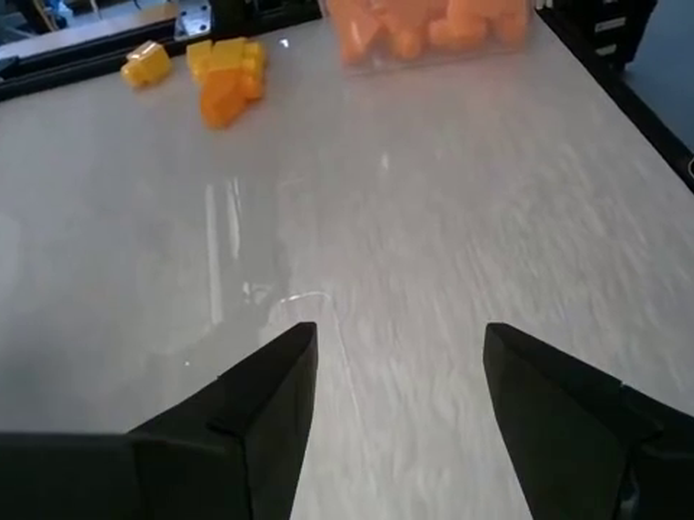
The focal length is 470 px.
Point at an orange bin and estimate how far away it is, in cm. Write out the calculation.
Position in the image: (389, 29)
Edges: (336, 32), (527, 32)
Size in pixels = 527 - 336 = 191 px
Real size ≈ 20.2 cm
Depth = focal length * real size / size in pixels = 470 * 20.2 / 191 = 49.7 cm
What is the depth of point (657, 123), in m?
0.41
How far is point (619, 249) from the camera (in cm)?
35.1
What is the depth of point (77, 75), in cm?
62.4
